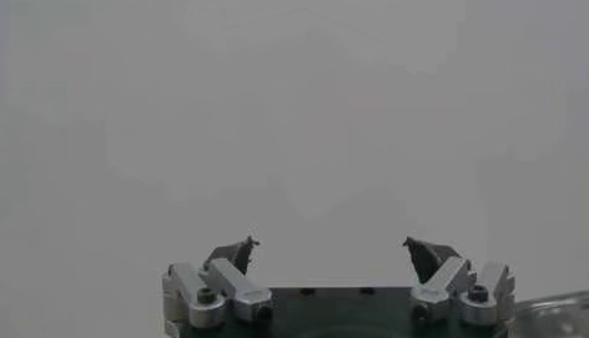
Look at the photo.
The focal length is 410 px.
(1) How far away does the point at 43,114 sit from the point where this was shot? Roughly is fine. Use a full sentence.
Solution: Along the camera's viewing axis, the point at 43,114 is 68 centimetres out.
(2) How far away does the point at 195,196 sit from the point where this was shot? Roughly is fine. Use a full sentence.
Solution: Along the camera's viewing axis, the point at 195,196 is 68 centimetres out.
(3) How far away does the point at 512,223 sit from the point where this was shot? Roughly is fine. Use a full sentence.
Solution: Along the camera's viewing axis, the point at 512,223 is 70 centimetres out.
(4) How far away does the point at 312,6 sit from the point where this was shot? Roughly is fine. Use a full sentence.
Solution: Along the camera's viewing axis, the point at 312,6 is 70 centimetres out.
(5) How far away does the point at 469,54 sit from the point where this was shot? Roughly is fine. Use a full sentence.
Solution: Along the camera's viewing axis, the point at 469,54 is 72 centimetres out.
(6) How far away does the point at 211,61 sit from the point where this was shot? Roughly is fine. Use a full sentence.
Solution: Along the camera's viewing axis, the point at 211,61 is 69 centimetres out.
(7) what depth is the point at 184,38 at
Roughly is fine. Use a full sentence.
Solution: From the look of it, the point at 184,38 is 69 centimetres from the camera.
